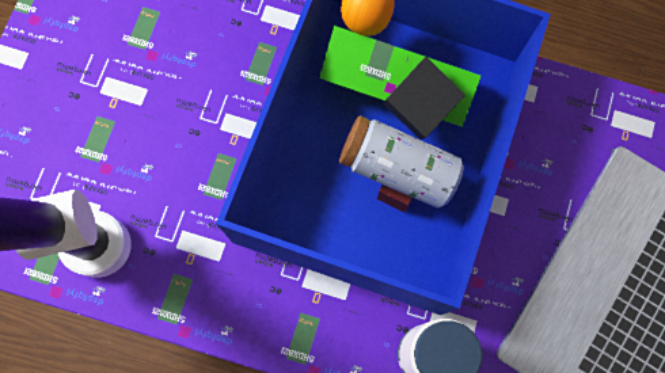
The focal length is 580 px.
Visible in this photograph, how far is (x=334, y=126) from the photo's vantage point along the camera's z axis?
0.84 meters

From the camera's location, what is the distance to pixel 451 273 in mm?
761

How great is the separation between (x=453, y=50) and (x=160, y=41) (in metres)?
0.43

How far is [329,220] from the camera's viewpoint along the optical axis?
0.81 meters

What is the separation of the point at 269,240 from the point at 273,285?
0.13m

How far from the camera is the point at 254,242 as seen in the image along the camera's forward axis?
717 millimetres

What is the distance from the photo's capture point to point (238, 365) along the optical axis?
4.346 ft

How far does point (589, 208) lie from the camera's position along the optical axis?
2.629 feet

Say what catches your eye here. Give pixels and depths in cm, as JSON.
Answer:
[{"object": "box", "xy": [386, 69], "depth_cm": 78.2}, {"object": "jar", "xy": [402, 162], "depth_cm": 70.5}]

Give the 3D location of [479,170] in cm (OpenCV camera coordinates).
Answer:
(21.0, -2.3, 82.6)

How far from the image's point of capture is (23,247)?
57.1 cm

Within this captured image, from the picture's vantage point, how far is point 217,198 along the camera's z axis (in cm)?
81.6

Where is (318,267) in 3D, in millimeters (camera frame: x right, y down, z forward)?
(-18, 105, 740)
